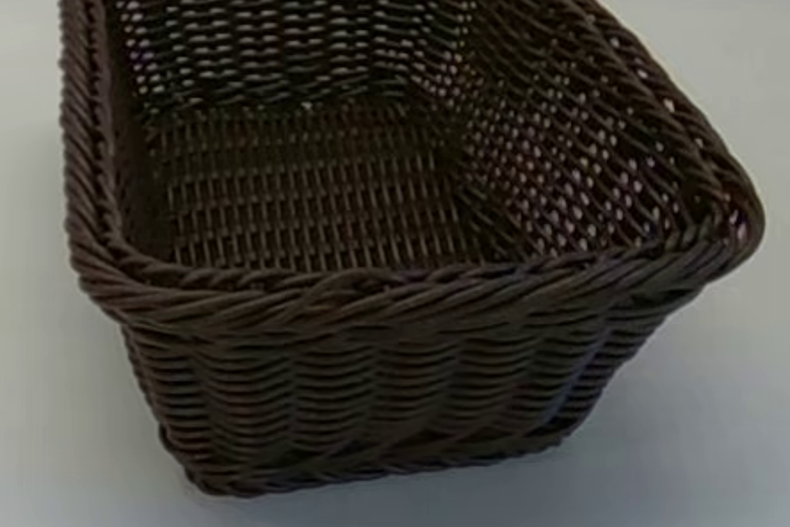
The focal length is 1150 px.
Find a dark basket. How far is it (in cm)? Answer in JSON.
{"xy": [376, 146], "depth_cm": 51.2}
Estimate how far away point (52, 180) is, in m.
0.52
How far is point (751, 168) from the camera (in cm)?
51.5
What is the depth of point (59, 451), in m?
0.38
